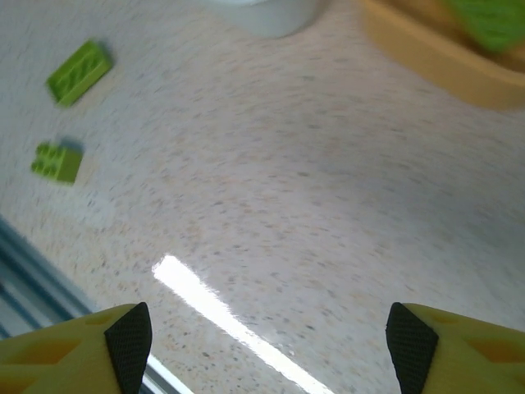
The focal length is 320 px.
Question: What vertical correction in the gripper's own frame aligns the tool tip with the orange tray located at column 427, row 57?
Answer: up 6.5 cm

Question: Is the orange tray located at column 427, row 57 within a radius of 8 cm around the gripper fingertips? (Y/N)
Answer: N

